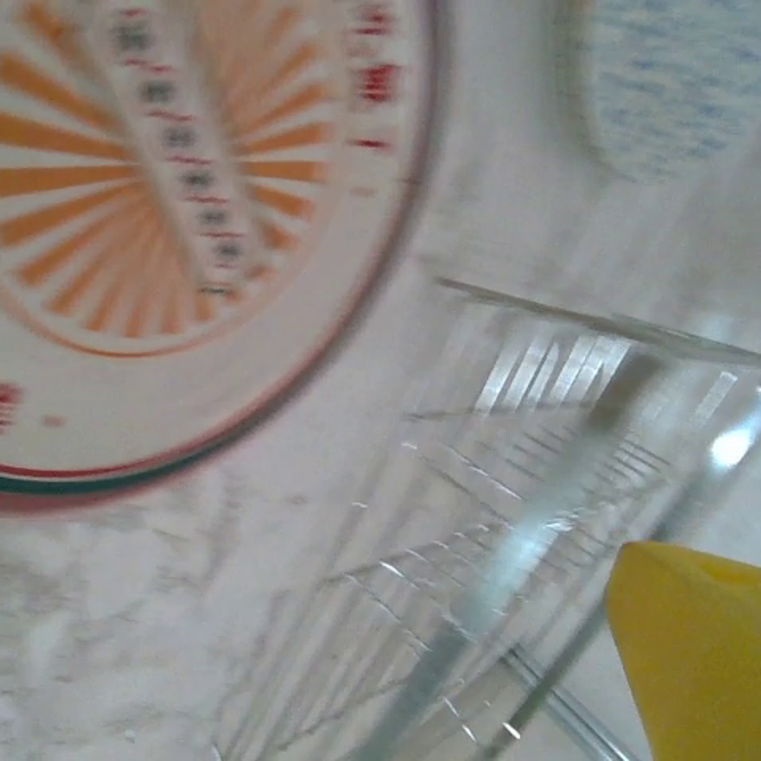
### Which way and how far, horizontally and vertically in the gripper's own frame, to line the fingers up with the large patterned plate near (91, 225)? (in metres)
Move 0.054 metres to the left and 0.028 metres up.

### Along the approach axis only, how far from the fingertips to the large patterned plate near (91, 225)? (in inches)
About 3.5 inches.

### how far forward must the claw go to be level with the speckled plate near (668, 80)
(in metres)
I'd say 0.265 metres.

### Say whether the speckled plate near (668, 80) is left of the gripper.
No

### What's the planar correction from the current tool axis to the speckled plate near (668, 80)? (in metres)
The in-plane displacement from the gripper axis to the speckled plate near (668, 80) amounts to 0.177 metres to the right and 0.052 metres up.

